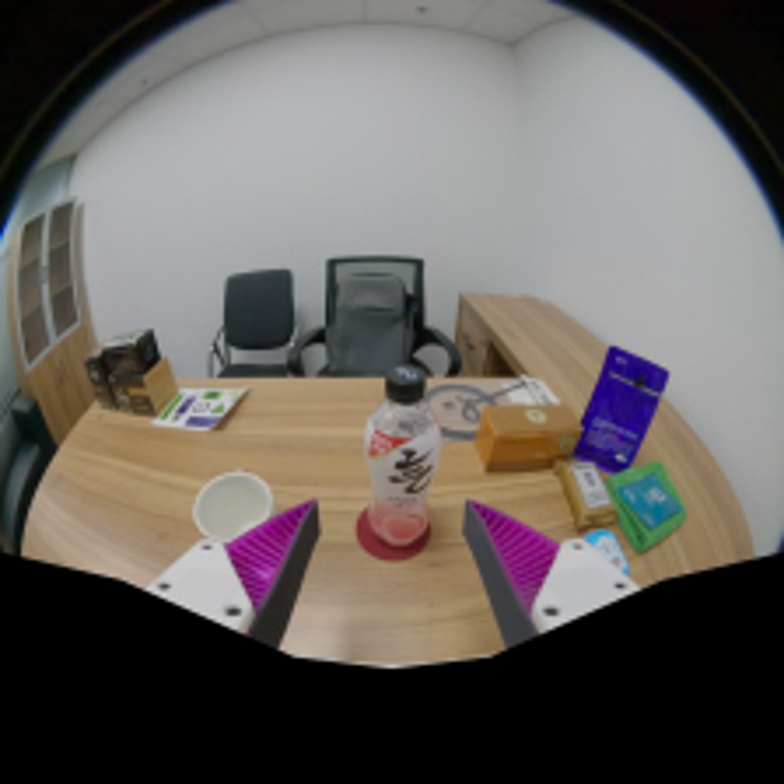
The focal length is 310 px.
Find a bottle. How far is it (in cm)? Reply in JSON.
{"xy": [400, 435], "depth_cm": 23.0}
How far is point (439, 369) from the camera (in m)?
1.81
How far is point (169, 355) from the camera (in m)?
1.68
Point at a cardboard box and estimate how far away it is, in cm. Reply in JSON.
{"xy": [509, 435], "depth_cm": 38.6}
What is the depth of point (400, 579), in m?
0.29
